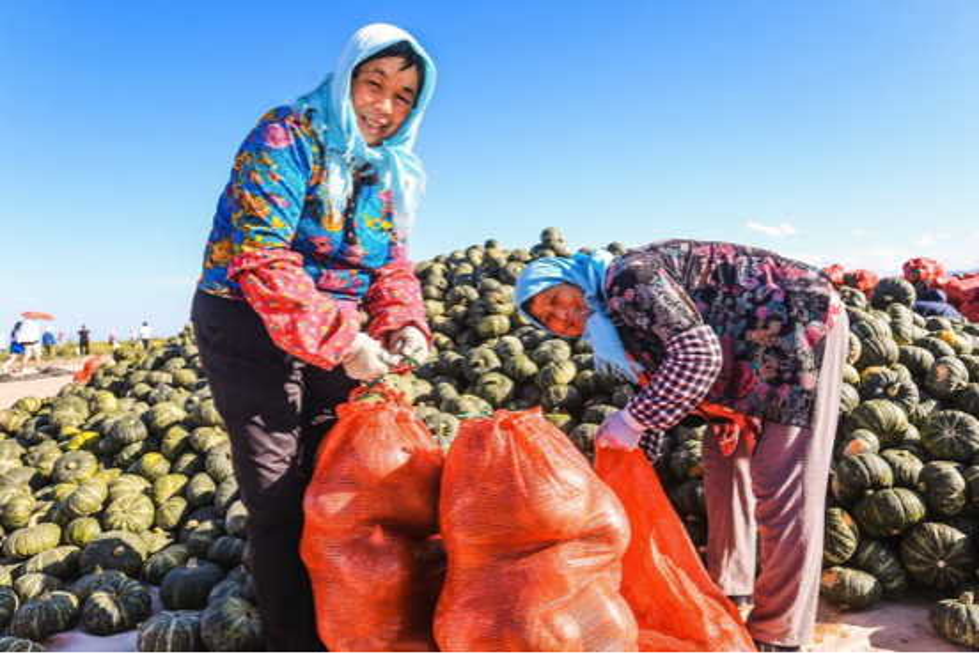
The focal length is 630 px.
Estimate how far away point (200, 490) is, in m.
4.969
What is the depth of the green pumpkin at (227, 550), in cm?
416.0
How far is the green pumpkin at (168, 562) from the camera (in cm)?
423.4
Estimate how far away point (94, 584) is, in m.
3.900
